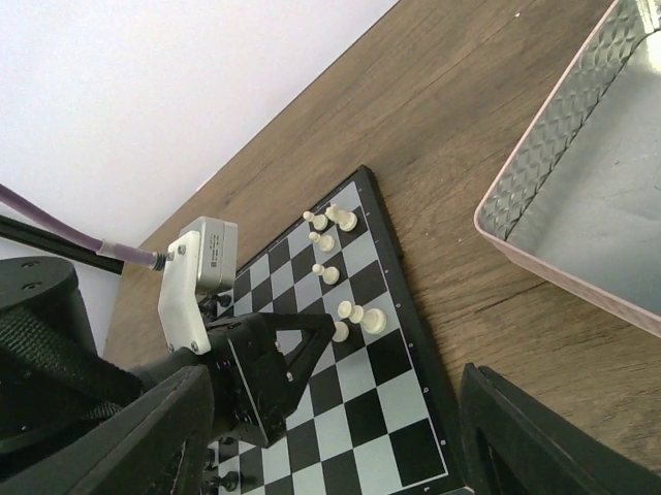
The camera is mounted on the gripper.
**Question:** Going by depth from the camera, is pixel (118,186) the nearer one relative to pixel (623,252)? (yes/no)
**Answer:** no

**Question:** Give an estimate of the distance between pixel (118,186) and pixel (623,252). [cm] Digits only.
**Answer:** 75.0

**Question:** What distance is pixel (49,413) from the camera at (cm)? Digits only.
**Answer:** 15.5

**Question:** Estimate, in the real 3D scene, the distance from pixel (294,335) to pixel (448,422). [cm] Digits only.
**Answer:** 16.4

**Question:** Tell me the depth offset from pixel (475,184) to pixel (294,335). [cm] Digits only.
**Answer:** 5.6

